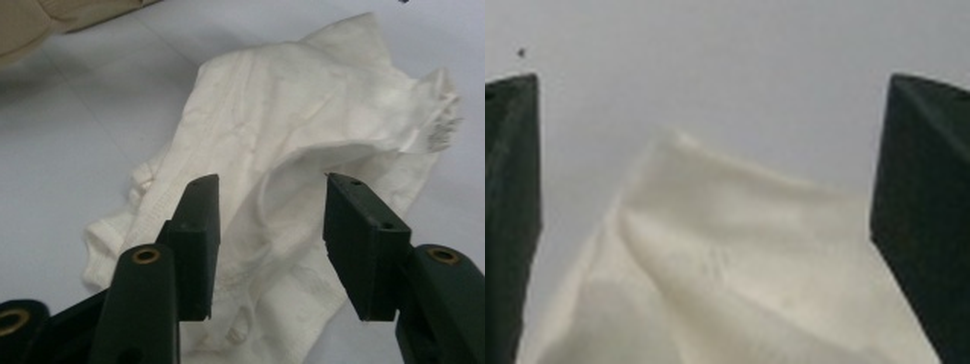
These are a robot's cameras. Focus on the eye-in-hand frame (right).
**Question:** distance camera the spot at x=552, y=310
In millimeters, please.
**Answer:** 175 mm

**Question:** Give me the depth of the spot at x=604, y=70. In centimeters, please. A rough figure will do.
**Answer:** 22 cm

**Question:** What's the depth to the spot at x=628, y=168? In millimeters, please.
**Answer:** 201 mm

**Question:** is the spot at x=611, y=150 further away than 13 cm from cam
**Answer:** Yes

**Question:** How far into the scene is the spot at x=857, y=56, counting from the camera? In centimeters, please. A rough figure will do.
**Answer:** 24 cm

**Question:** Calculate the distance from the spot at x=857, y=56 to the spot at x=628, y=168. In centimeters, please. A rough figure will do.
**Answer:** 9 cm

